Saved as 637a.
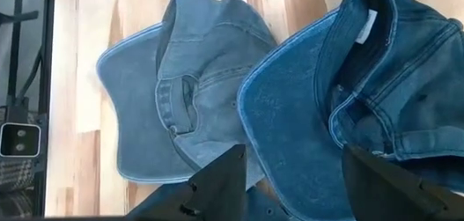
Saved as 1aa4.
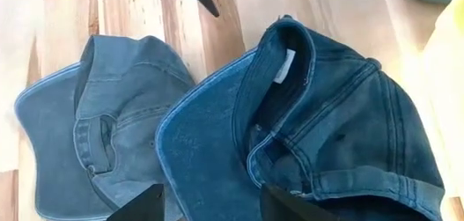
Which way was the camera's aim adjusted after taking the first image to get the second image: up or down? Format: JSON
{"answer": "up"}

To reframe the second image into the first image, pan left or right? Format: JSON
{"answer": "left"}

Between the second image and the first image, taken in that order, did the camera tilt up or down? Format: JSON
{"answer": "down"}

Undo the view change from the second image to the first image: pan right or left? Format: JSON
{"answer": "right"}

